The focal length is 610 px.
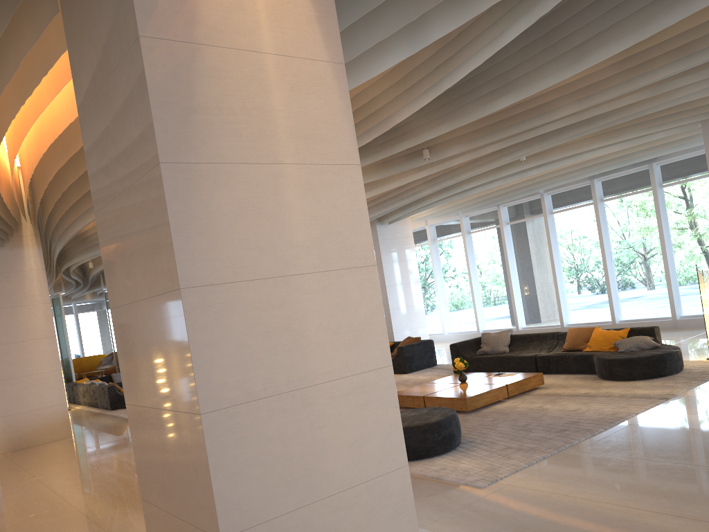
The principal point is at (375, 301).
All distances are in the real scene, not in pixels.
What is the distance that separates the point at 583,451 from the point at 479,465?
3.08ft

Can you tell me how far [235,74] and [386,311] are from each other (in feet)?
43.3

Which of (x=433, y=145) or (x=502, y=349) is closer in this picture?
(x=433, y=145)

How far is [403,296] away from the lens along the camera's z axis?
1658cm

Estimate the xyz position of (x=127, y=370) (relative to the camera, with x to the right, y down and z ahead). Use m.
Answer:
(-1.56, 0.43, 3.86)

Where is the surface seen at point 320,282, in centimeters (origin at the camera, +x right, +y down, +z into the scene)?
(-32, -11, 352)

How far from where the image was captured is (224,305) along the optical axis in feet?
10.3

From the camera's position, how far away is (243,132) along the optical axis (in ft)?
10.8

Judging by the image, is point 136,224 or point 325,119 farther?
point 325,119

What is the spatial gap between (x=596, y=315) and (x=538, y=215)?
2889 mm

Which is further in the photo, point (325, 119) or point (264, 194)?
point (325, 119)

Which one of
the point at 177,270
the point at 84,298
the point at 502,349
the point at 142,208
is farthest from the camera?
the point at 84,298

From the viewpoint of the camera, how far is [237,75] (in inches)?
130

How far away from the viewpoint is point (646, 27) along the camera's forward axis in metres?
5.24

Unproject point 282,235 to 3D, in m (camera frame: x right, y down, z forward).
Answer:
(-0.51, -0.37, 3.39)

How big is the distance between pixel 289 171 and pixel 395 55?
6.65 feet

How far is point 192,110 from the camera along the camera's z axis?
3.13 m

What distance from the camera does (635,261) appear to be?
1361 centimetres

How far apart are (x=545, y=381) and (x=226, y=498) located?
23.0ft

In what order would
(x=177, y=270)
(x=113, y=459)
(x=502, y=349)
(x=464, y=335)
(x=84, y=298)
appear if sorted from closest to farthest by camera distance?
(x=177, y=270) < (x=113, y=459) < (x=502, y=349) < (x=464, y=335) < (x=84, y=298)

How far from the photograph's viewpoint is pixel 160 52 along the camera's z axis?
3.06 meters

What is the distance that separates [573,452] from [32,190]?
912cm

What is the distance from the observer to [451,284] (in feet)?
59.2
